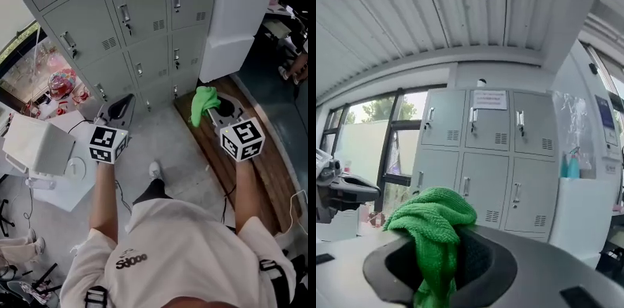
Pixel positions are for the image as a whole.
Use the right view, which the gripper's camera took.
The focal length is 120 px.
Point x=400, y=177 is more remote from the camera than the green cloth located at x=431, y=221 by 1355 millimetres.
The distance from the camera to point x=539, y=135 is 710 millimetres.
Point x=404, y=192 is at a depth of 1406 millimetres.
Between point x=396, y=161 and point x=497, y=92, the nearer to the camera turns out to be point x=497, y=92.
